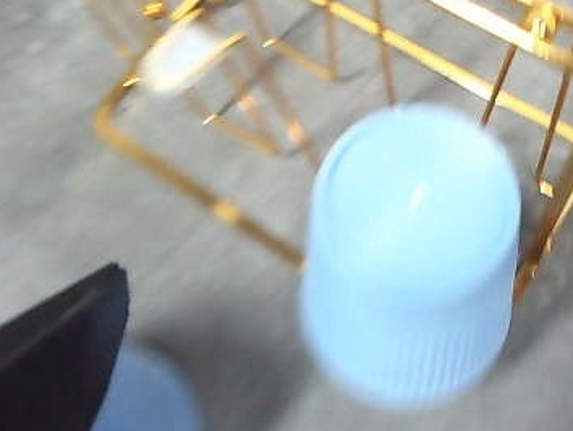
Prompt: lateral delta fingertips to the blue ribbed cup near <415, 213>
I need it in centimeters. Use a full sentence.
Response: Compared with the fingertips, the blue ribbed cup near <415, 213> sits off to the side by 1 centimeter to the right.

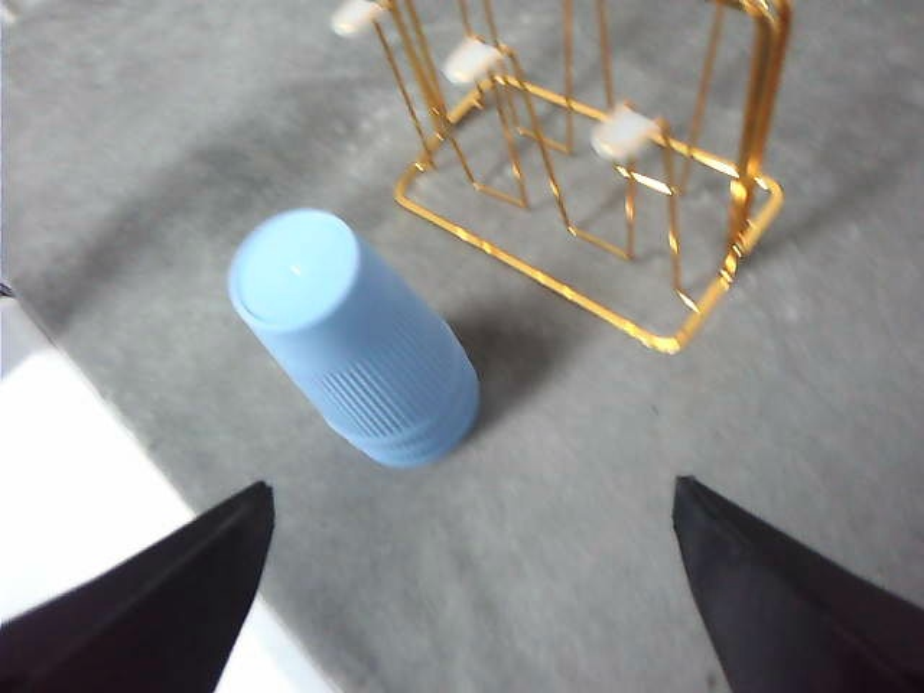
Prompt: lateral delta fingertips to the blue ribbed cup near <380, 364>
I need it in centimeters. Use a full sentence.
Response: Compared with the fingertips, the blue ribbed cup near <380, 364> sits off to the side by 4 centimeters to the left.

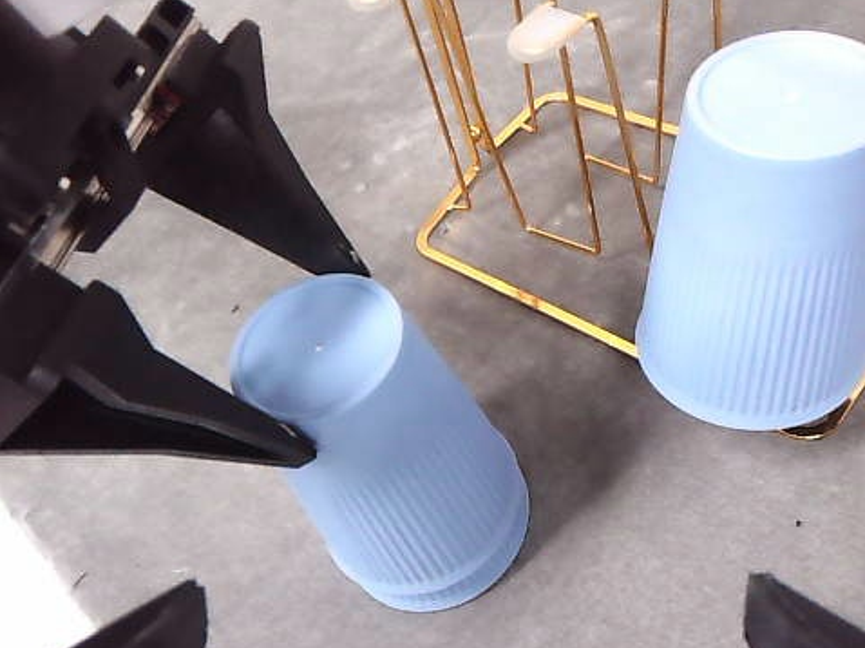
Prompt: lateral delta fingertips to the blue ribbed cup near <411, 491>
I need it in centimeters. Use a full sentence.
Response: Compared with the fingertips, the blue ribbed cup near <411, 491> sits off to the side by 2 centimeters to the left.

